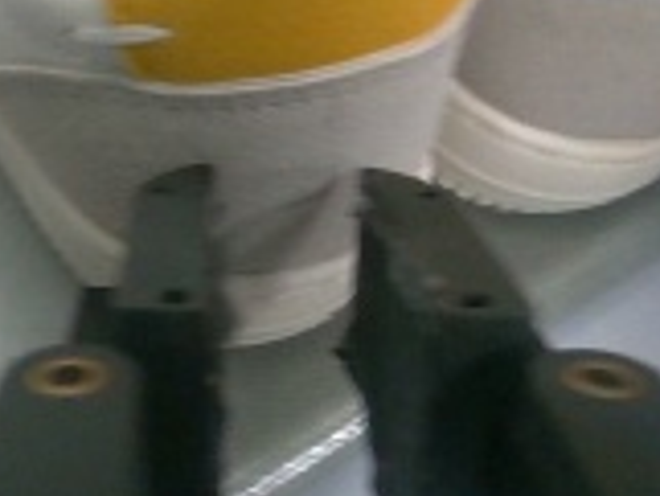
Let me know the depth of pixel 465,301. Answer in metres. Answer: 0.081
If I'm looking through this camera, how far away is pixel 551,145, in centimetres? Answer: 15.3
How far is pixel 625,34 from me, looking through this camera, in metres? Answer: 0.142
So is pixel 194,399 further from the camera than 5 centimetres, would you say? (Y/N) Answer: Y.
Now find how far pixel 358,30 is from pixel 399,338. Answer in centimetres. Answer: 3.4
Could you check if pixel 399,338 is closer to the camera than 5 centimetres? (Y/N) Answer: N.
